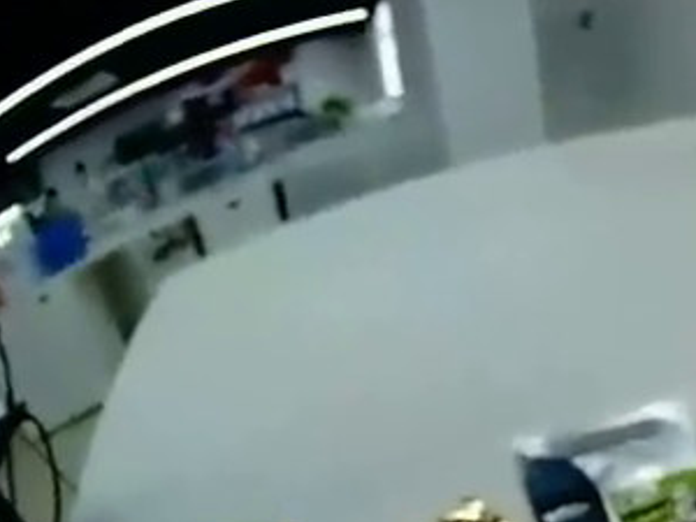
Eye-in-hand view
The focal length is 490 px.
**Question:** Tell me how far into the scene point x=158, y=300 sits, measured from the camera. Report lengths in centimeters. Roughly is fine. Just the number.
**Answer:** 93

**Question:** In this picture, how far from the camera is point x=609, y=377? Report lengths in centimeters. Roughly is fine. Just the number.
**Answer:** 31

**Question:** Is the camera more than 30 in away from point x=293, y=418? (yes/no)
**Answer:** No

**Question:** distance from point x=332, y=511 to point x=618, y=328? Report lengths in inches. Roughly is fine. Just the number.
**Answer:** 11

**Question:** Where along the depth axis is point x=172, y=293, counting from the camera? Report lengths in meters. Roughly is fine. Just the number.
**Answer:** 0.94

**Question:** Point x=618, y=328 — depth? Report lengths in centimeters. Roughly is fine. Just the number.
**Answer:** 36

